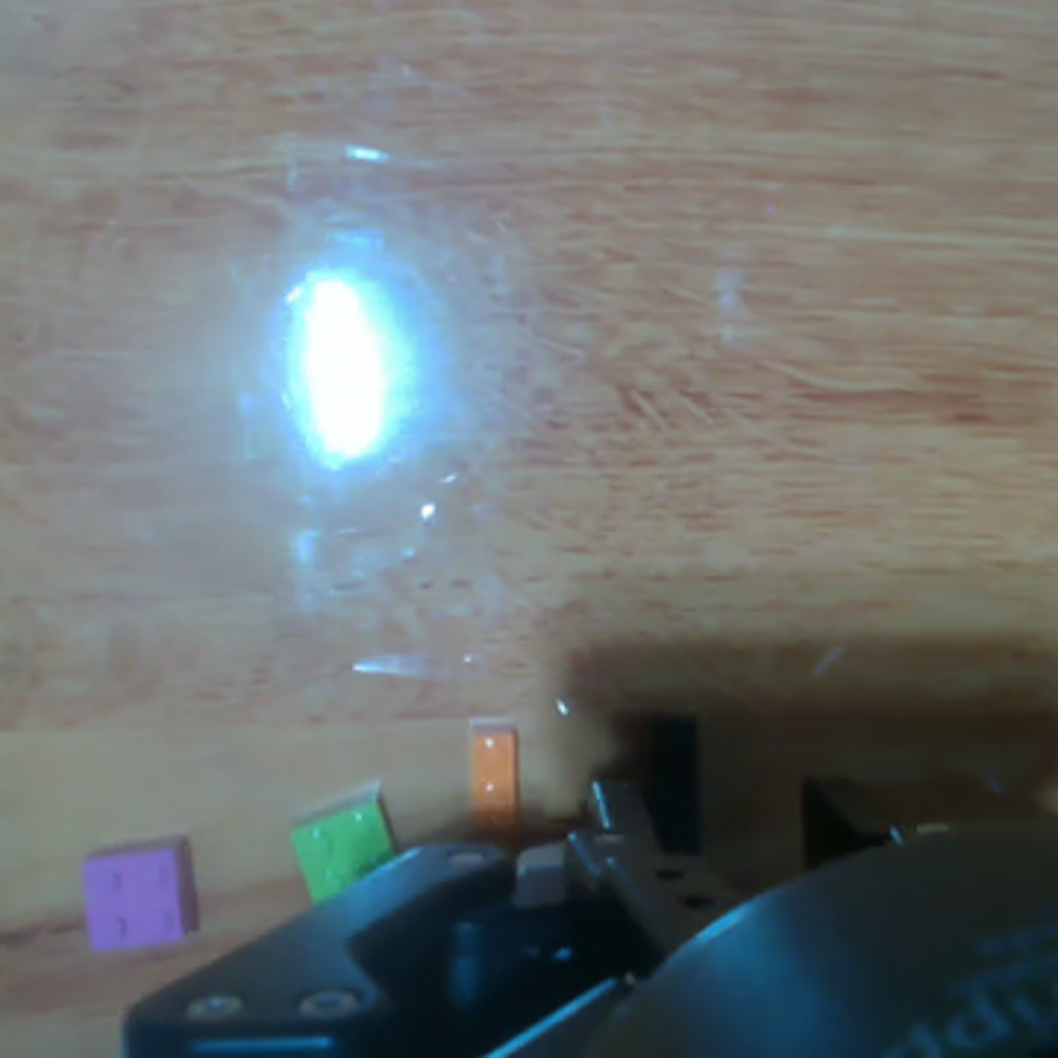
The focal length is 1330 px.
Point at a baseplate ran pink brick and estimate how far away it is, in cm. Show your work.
Position in the image: (136, 877)
Endpoints: (88, 900), (193, 888)
Size in pixels = √((193 - 88)² + (900 - 888)²) = 106 px
Physical size ≈ 1.8 cm
Distance from the camera = focal length × physical size / size in pixels = 1330 × 1.8 / 106 = 22.6 cm
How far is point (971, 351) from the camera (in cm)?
24.6
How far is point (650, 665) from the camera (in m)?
0.245
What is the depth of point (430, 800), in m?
0.244
